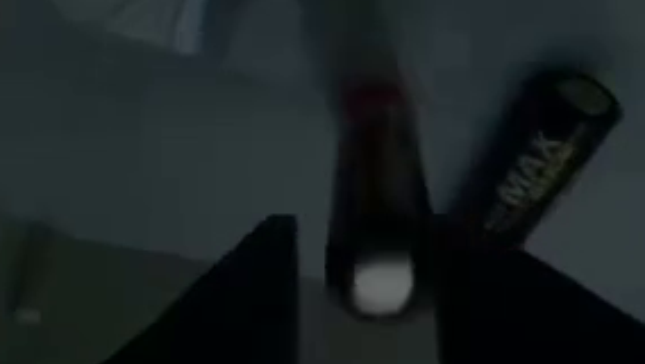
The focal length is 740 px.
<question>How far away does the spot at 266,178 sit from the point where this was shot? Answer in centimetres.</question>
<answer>About 15.5 cm.</answer>
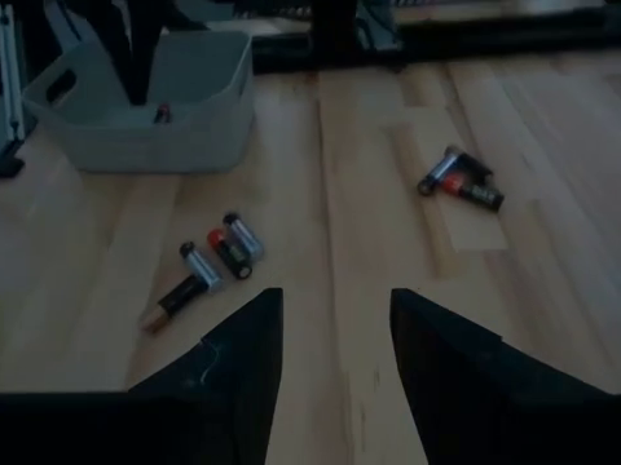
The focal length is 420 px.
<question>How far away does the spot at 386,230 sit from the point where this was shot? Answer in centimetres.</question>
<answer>About 34.1 cm.</answer>
